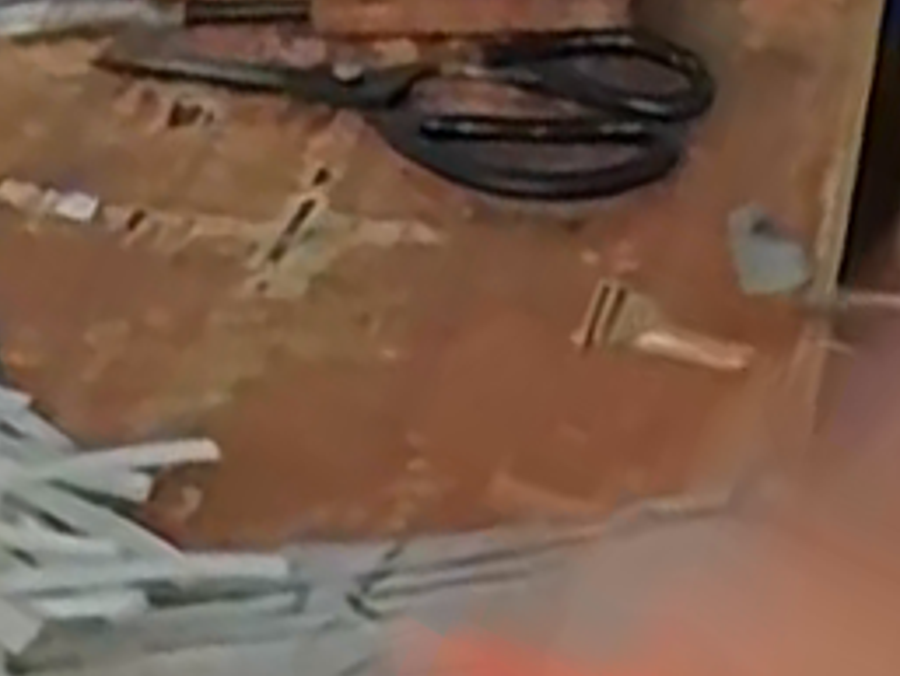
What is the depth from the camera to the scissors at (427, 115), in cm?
76.4
